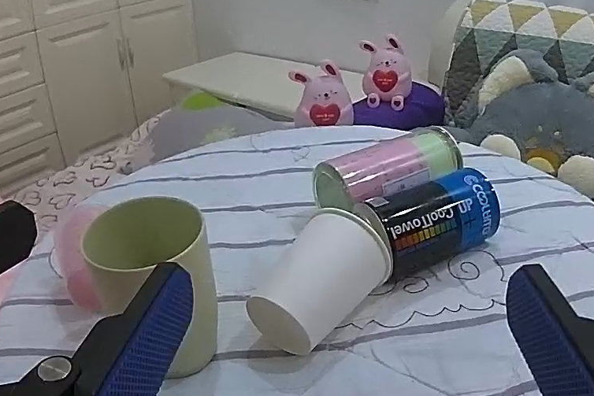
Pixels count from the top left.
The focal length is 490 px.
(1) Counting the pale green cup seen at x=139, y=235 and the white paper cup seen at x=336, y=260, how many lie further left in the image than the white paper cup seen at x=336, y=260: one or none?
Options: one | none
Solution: one
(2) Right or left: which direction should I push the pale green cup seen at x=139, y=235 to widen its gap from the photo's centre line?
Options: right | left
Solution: left
